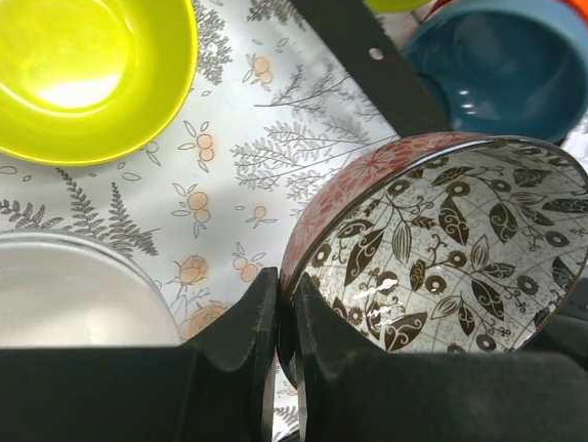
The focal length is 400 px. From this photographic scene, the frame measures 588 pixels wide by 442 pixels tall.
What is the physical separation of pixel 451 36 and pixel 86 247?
0.828 ft

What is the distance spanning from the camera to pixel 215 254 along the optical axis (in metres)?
0.259

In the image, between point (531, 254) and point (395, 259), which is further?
point (395, 259)

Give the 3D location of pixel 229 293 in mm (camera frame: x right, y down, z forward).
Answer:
(-43, 49, 268)

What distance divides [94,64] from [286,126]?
118 mm

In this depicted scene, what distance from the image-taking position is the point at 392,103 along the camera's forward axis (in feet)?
0.823

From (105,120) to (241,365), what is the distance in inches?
7.23

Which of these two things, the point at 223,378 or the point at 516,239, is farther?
the point at 516,239

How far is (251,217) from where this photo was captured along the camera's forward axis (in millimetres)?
268

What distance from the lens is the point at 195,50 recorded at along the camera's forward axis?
0.185m

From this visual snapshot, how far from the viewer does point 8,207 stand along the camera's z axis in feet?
0.666

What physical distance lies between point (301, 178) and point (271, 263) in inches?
2.44

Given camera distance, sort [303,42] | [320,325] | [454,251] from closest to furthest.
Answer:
[320,325] < [454,251] < [303,42]

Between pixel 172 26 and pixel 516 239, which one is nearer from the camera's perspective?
pixel 516 239

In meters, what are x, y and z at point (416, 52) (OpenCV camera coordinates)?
(0.081, -0.112, 0.269)

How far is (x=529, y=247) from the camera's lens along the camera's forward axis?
156mm

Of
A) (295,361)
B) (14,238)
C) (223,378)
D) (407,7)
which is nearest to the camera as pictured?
(223,378)

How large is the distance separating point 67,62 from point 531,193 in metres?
0.217

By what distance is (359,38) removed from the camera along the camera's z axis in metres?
0.221

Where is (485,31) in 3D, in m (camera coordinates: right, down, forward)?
(0.121, -0.119, 0.255)

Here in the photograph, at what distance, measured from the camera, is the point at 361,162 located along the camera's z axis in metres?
0.125

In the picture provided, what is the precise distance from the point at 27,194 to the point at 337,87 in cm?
20.3

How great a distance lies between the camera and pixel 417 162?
0.346 feet
